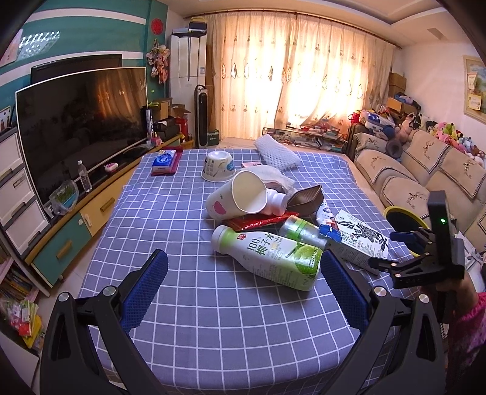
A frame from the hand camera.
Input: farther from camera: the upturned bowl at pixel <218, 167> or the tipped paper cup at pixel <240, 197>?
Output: The upturned bowl
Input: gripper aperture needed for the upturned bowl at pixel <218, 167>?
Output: 7.5 cm
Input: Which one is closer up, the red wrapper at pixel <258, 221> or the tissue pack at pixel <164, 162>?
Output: The red wrapper
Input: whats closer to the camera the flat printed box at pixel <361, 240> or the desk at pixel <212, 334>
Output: The desk
